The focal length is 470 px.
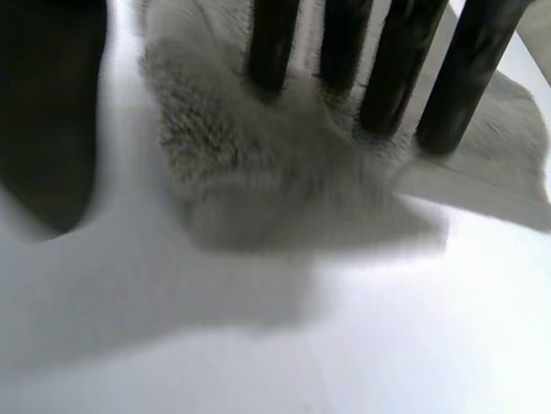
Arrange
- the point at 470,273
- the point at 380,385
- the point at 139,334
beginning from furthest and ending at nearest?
the point at 470,273 → the point at 380,385 → the point at 139,334

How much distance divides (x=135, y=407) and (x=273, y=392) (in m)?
0.04

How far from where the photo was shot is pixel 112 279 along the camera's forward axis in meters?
0.12

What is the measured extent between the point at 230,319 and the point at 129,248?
37mm

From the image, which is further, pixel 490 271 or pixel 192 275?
pixel 490 271

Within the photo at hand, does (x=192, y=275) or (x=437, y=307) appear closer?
(x=192, y=275)

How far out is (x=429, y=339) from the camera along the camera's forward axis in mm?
193

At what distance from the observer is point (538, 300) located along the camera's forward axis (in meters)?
0.27

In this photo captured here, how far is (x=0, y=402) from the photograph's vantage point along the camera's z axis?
100 millimetres

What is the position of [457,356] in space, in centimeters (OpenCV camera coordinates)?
(7.8, 6.4, 20.0)

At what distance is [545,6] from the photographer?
0.58 m

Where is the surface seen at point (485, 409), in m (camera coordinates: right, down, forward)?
(0.089, 0.086, 0.196)

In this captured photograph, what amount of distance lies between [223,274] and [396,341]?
0.08 meters

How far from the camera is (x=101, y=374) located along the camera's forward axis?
0.11m

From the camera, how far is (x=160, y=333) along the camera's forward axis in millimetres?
127

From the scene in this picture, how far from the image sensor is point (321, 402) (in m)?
0.15

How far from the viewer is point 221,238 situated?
0.498 ft

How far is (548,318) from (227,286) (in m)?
0.21

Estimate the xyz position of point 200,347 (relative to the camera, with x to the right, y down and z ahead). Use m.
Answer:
(-0.021, 0.040, 0.132)

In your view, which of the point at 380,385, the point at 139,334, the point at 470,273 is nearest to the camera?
the point at 139,334

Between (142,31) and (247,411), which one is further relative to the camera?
(142,31)

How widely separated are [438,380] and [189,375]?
0.11 metres

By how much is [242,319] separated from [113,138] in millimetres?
69
